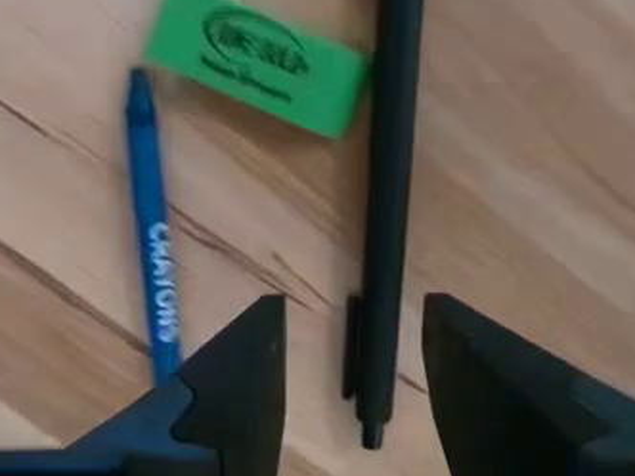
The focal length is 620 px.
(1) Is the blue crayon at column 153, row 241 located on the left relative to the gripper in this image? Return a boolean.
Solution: true
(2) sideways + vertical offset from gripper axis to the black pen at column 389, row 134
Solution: right: 10 millimeters, up: 22 millimeters
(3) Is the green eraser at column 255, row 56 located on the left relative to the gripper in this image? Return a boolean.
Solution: true
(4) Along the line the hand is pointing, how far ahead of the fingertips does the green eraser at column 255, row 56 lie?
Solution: 48 millimeters
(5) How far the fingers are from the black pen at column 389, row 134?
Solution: 52 millimeters
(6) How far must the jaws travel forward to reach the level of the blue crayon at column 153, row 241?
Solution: 48 millimeters
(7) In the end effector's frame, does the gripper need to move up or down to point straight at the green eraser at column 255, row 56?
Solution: up
